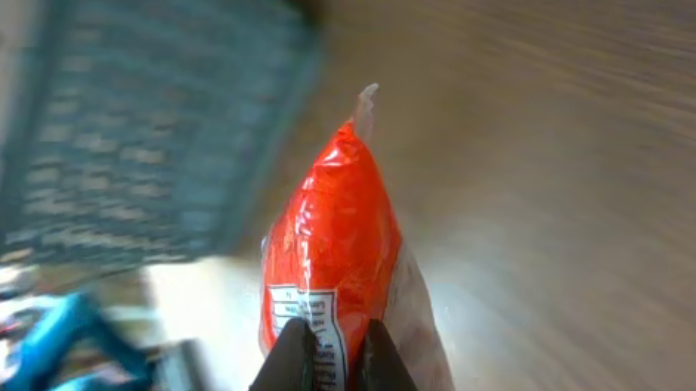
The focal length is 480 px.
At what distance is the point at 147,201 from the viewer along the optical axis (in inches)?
20.72

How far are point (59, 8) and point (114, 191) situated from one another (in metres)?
0.191

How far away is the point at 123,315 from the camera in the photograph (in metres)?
1.915

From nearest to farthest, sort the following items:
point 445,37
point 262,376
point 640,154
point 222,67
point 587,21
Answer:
point 262,376 < point 640,154 < point 587,21 < point 445,37 < point 222,67

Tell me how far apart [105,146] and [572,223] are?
0.421 m

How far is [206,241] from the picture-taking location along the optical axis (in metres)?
0.602

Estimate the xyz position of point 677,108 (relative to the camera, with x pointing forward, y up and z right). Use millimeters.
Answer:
(258, 47, 177)

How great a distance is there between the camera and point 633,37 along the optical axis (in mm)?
282

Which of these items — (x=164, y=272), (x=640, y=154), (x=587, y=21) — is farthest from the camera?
(x=164, y=272)

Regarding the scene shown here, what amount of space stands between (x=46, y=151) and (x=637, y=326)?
486mm

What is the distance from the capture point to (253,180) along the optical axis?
58.8 centimetres

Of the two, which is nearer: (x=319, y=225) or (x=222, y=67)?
(x=319, y=225)

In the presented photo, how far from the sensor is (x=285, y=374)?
72 mm

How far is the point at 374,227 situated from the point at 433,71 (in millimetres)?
341

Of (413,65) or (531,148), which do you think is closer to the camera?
(531,148)

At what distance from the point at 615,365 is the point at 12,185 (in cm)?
50.1

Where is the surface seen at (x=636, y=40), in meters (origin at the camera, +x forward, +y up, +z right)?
(0.281, 0.091, 0.169)

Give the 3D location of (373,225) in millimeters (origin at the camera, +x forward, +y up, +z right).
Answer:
(93, -6, 5)

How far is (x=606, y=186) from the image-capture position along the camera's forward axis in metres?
0.280

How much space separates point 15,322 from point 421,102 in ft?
8.077

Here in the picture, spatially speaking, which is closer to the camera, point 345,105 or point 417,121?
point 417,121

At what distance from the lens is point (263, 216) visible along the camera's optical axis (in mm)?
585

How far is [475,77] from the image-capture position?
369mm
